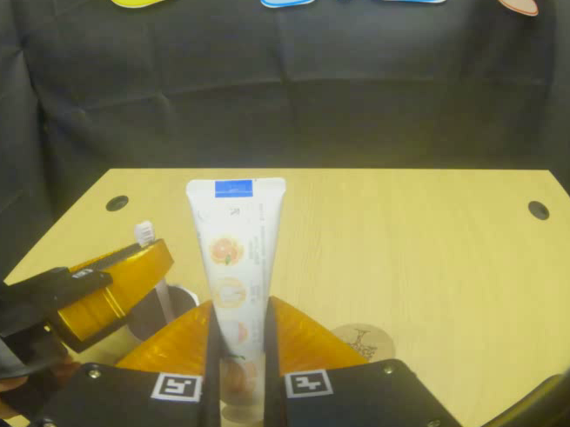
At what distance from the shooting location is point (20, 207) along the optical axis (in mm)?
547

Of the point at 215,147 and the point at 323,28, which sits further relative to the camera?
the point at 215,147

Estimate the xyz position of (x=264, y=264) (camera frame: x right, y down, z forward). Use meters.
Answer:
(-0.008, 0.024, 0.112)

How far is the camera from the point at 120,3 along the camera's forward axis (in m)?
0.378

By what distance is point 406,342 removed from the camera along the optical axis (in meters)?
0.263

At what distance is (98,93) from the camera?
0.548 metres

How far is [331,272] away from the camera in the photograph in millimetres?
360

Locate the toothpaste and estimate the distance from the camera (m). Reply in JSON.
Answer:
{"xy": [237, 254], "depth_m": 0.106}

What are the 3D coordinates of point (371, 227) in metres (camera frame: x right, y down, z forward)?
(0.136, 0.027, 0.424)

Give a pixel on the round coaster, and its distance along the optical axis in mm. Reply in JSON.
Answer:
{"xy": [364, 341], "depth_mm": 272}

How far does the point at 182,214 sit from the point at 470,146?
1.996 feet

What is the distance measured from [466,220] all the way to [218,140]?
564 mm

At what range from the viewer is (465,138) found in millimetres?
483

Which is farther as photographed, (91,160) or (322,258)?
(91,160)

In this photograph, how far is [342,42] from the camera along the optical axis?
422 millimetres

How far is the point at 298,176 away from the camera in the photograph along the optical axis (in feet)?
1.863

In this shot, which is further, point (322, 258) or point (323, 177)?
point (323, 177)

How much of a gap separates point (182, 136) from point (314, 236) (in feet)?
1.462

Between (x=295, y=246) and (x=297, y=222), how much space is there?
5.8 cm
